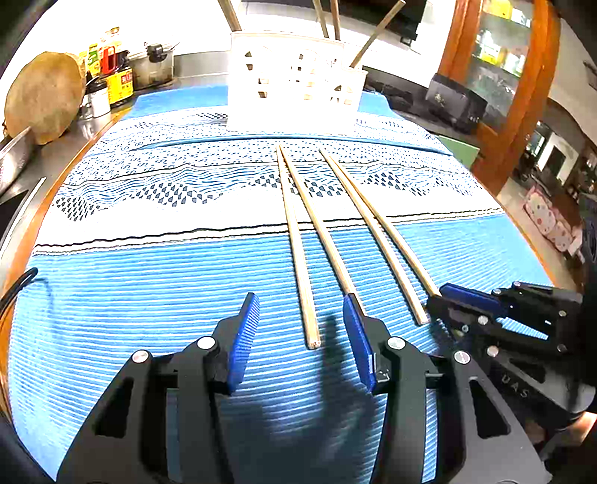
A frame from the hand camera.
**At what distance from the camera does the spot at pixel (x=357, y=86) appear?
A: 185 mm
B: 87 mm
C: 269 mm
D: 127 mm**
C

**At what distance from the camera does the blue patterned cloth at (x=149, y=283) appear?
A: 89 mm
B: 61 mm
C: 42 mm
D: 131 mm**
D

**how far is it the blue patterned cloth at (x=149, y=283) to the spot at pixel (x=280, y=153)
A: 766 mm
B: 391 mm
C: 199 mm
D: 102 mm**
C

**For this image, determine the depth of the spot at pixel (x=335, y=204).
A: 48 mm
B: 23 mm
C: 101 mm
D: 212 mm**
D

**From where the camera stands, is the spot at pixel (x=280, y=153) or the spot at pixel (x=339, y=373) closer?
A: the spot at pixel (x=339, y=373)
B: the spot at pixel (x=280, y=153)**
A

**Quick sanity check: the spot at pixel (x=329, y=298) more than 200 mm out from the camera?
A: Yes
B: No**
B

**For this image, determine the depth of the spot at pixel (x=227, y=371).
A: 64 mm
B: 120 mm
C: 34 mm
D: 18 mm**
A

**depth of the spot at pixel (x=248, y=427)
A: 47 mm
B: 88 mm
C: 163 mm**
B

